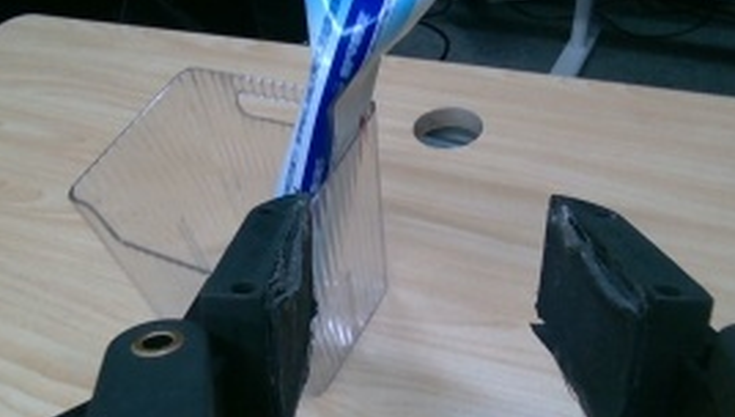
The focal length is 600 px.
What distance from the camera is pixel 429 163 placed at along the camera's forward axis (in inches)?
15.82

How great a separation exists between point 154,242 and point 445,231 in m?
0.16

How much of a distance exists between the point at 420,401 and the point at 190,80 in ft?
0.63

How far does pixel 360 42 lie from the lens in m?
0.22

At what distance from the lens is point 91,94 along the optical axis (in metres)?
0.53

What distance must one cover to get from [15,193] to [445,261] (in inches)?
12.67

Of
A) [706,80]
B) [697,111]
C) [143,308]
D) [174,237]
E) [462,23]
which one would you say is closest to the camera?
[174,237]

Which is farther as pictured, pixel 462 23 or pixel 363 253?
pixel 462 23

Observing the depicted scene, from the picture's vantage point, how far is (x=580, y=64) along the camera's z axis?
154.6 centimetres

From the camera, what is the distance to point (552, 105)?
17.00 inches

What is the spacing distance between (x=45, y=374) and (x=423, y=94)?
31.4 centimetres

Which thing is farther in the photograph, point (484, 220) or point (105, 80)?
point (105, 80)

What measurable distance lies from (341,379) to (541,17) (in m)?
1.73

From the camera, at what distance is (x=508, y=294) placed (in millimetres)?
315

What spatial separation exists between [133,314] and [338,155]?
17.9cm

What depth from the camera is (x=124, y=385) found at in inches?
2.43

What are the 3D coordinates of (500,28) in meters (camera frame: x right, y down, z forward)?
(0.399, -0.536, 1.780)

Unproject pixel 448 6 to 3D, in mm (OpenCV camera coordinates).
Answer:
(262, -646, 1918)

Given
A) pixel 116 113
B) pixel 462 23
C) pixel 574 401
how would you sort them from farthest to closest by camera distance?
pixel 462 23 > pixel 116 113 > pixel 574 401

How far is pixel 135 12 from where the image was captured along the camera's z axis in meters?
1.55

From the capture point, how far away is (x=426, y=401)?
0.28m

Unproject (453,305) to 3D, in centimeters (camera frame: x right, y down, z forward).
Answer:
(4.6, 5.2, 31.4)

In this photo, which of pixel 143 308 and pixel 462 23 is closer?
pixel 143 308
